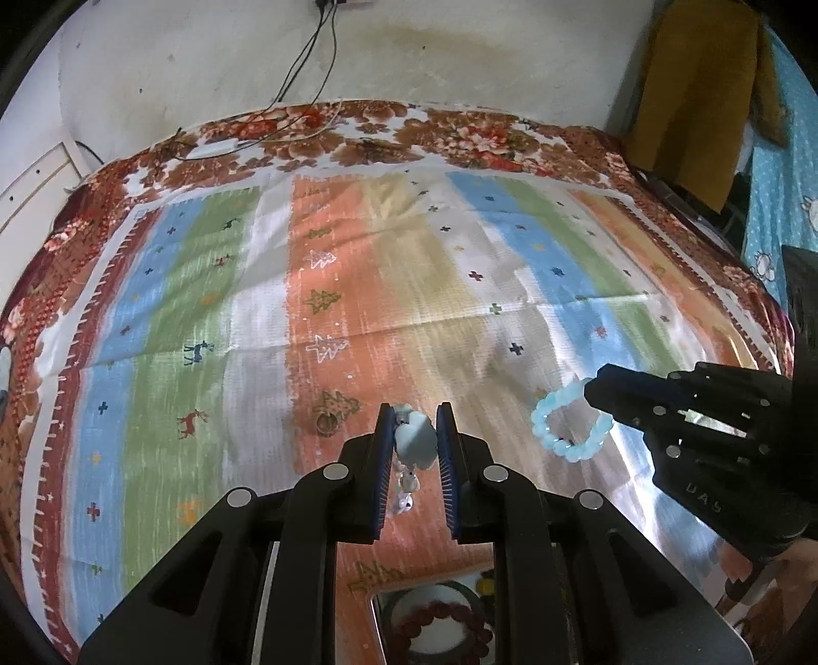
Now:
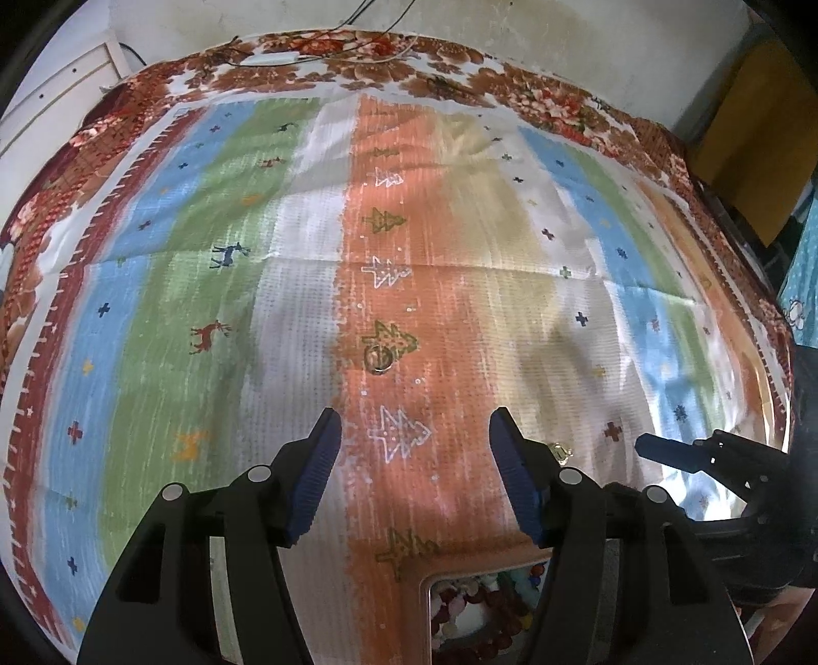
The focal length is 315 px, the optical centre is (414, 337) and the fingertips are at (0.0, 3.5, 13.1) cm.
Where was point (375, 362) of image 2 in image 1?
[325, 426]
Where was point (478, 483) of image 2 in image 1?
[429, 515]
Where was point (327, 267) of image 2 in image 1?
[278, 351]
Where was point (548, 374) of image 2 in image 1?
[486, 408]
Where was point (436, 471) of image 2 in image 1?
[389, 510]
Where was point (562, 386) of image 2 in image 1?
[502, 417]
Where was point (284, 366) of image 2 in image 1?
[253, 440]
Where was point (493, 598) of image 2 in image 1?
[461, 612]
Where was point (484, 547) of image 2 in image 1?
[445, 569]
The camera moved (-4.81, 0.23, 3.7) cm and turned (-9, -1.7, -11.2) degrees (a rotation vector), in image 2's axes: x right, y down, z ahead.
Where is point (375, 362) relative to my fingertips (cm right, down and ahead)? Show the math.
In image 1: (325, 426)
Lens distortion: too large to triangulate
Estimated depth ≈ 21.9 cm
Right of the camera = (x − centre x) × depth / focal length = (375 − 414) × 21.9 / 315 = -2.7 cm
Down from the camera = (y − centre y) × depth / focal length = (362 − 337) × 21.9 / 315 = 1.7 cm
Offset = (right, down, depth) − fingertips = (-2.7, 1.7, 21.9) − (0.0, 3.5, 13.1) = (-2.7, -1.8, 8.8) cm
Would closing now pinch that exact spot? no
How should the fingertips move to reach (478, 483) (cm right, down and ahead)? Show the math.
In image 1: (429, 515)
Lens distortion: too large to triangulate
Estimated depth ≈ 19.3 cm
Right of the camera ≈ 4.3 cm
Down from the camera ≈ 9.8 cm
Offset = (right, down, depth) − fingertips = (4.3, 9.8, 19.3) − (0.0, 3.5, 13.1) = (4.3, 6.3, 6.2) cm
Would closing now pinch that exact spot? no
